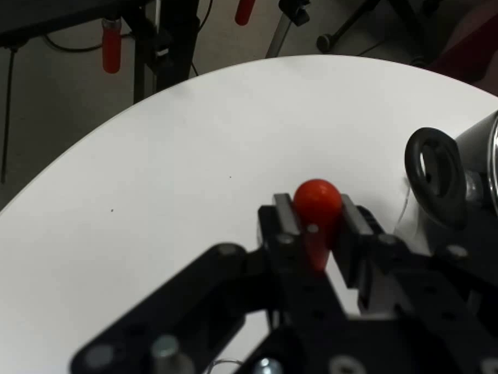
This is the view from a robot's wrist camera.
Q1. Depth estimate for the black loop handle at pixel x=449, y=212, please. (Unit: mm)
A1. 289

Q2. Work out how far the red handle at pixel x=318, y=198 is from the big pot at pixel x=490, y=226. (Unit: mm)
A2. 232

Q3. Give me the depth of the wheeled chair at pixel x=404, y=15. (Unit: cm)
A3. 159

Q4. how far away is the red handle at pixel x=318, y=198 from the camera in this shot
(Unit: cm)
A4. 16

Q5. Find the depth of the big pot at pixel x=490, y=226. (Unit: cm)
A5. 31

